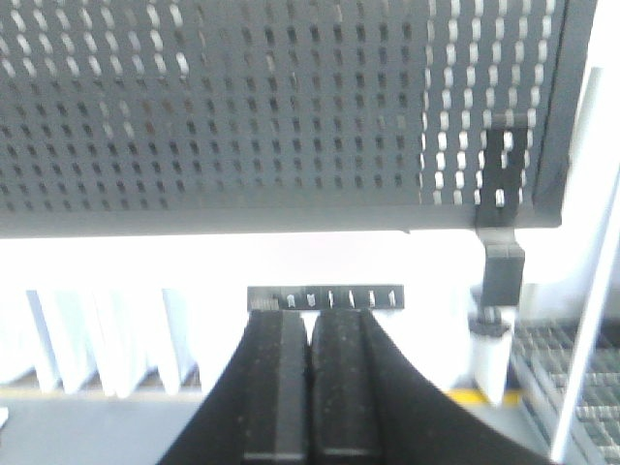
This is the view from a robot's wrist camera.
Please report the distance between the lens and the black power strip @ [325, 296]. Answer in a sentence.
The black power strip @ [325, 296] lies at roughly 39.0cm from the camera.
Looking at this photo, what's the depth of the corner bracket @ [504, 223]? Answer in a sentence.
The corner bracket @ [504, 223] is at a depth of 39.1cm.
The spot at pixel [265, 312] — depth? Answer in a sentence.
Relative to the camera, the spot at pixel [265, 312] sits at a depth of 11.4cm.
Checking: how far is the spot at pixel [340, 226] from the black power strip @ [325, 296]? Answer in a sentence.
The 3D distance between the spot at pixel [340, 226] and the black power strip @ [325, 296] comes to 6.0cm.
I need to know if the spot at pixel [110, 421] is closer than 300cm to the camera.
Yep
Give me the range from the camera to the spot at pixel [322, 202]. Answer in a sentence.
The distance between the lens and the spot at pixel [322, 202] is 39.4cm.
